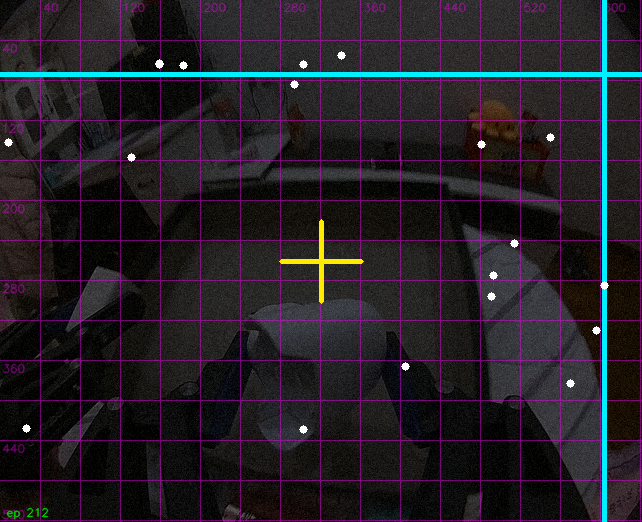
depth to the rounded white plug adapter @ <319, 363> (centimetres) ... 8.0
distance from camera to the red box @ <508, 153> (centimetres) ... 73.8
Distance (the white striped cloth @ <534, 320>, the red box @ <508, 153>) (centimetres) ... 89.2
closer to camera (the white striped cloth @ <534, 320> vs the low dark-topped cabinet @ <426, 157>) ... white striped cloth
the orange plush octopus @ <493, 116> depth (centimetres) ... 68.1
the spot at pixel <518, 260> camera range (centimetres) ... 21.2
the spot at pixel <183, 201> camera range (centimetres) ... 26.8
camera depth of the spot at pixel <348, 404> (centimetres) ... 9.0
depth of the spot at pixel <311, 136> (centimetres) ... 116.1
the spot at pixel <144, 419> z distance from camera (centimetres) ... 5.5
